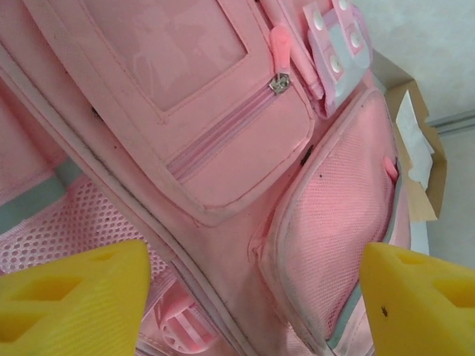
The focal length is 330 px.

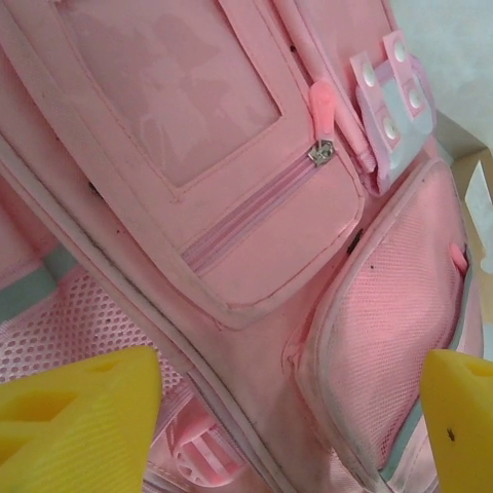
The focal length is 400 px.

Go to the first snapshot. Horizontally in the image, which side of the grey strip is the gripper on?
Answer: Left.
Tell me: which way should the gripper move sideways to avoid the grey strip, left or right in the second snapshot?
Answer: Left.
